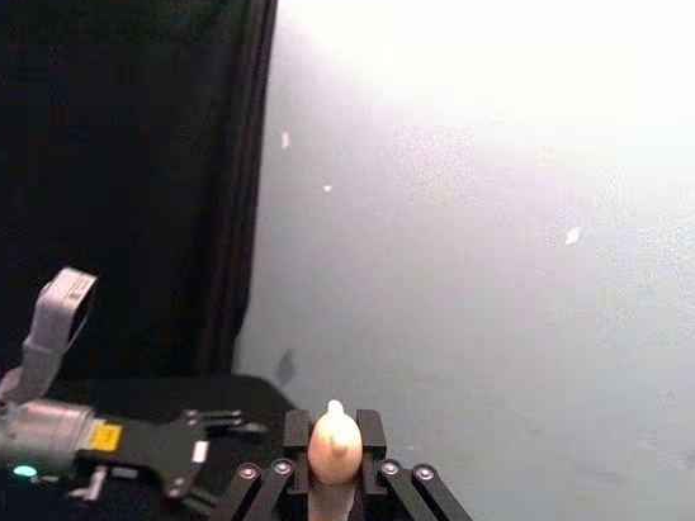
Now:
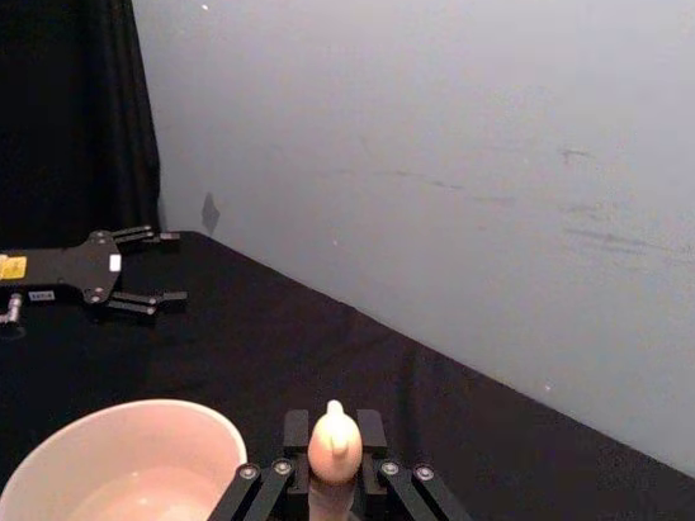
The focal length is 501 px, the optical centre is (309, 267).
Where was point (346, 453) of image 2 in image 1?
moved
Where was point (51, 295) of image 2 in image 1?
[133, 474]
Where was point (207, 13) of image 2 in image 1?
[328, 194]
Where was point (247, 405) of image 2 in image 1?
out of view
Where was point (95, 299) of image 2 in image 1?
[174, 493]
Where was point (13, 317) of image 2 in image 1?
[93, 495]
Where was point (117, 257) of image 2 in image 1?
[202, 444]
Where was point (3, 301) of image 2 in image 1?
[87, 469]
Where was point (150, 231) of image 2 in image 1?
[237, 416]
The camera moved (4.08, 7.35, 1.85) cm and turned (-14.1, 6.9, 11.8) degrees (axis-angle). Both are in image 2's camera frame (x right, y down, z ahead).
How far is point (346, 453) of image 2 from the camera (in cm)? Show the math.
Same point in image 1: it moved, so can't triangulate
Depth by eye: about 14.0 cm
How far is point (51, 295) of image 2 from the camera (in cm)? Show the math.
Same point in image 1: (133, 474)
Lens distortion: small
Corrected for the turn = (133, 474) rotated by (14.1, -6.9, -11.8) degrees = (112, 383)
Disparity in y = 383 - 295 = 88 px
Pixels from centre = 383 - 267 = 116 px
Depth = (focal length * move down - pixels from centre * move ahead) / disparity = (501 * 7.35 - 116 * 1.85) / 88 = (3682.35 - 214.6) / 88 = 3467.75 / 88 = 39.4 cm
